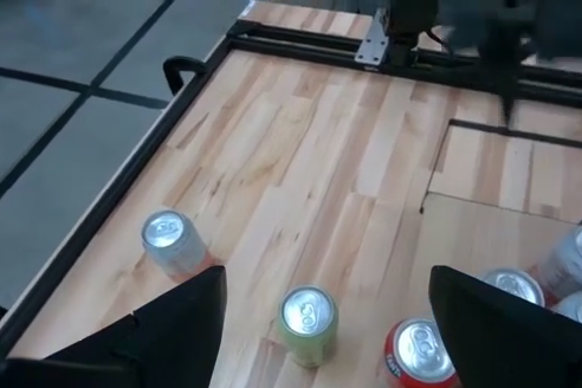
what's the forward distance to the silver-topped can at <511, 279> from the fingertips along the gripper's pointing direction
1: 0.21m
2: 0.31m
1
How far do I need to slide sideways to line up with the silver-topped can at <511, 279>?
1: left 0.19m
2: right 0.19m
2
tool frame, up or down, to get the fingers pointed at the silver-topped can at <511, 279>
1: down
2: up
1
